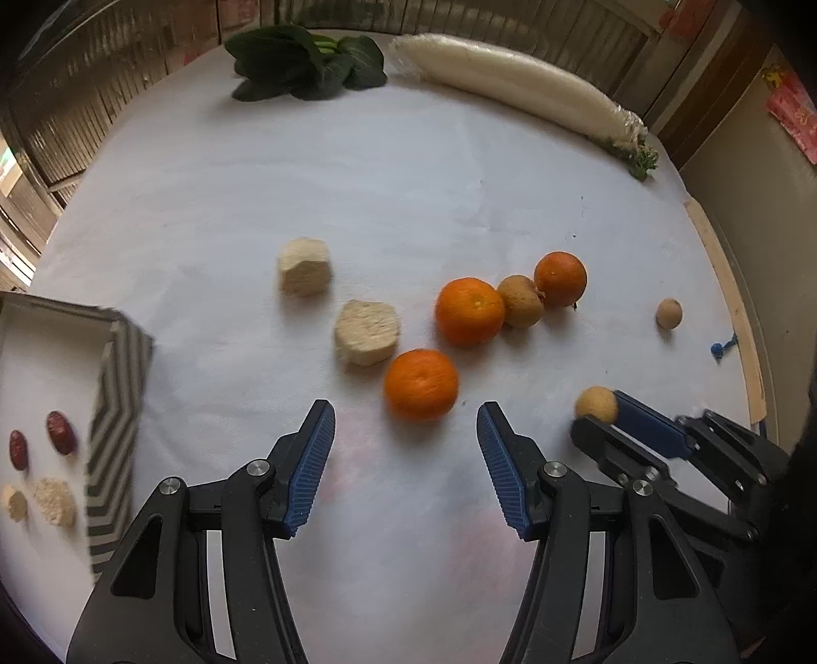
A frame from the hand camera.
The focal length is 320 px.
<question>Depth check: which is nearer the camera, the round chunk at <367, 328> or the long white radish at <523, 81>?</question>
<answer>round chunk</answer>
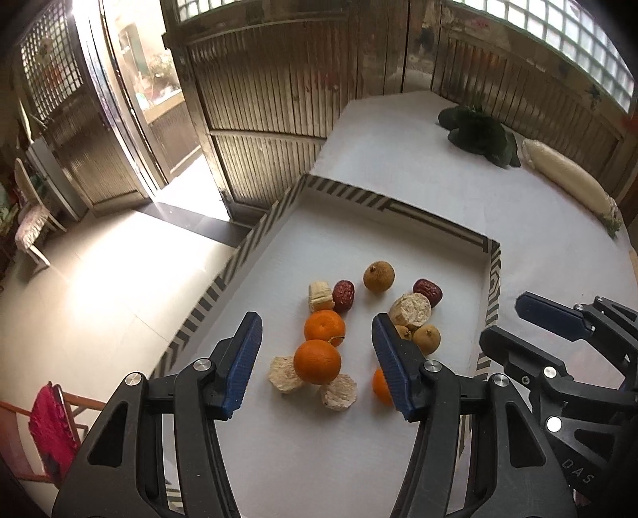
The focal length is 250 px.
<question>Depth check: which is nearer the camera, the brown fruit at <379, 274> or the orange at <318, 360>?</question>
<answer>orange</answer>
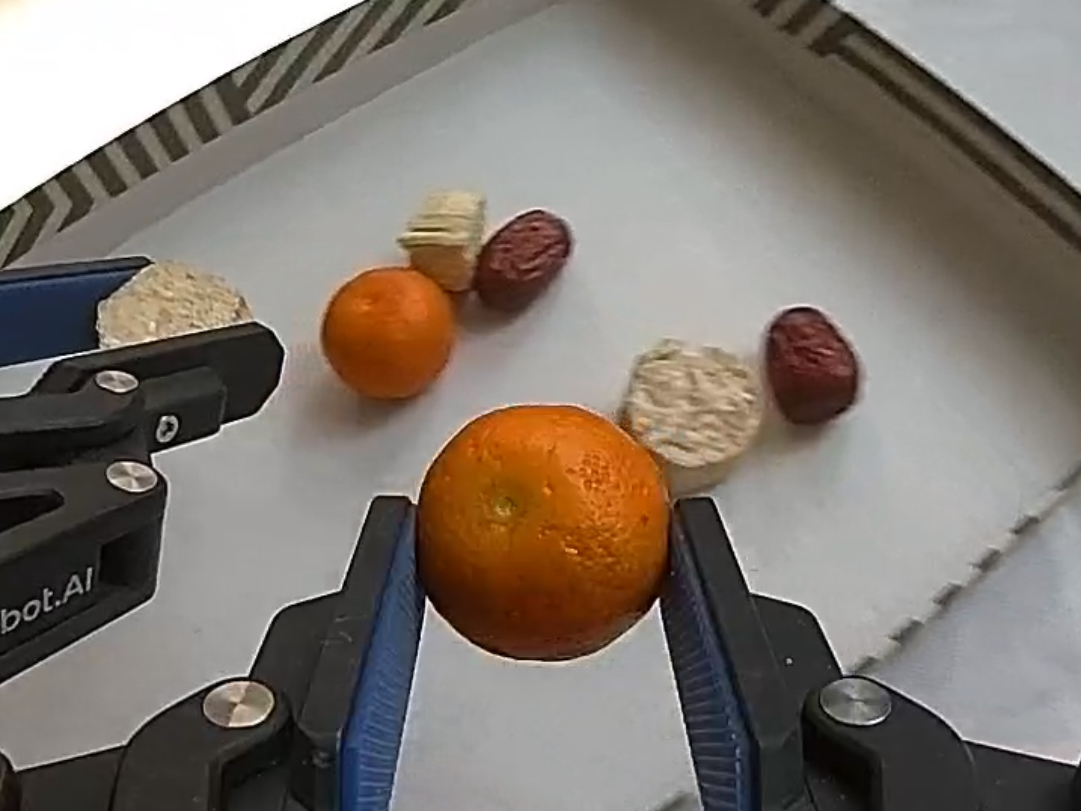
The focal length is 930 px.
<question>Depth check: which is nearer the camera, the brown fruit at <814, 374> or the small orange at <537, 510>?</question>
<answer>small orange</answer>
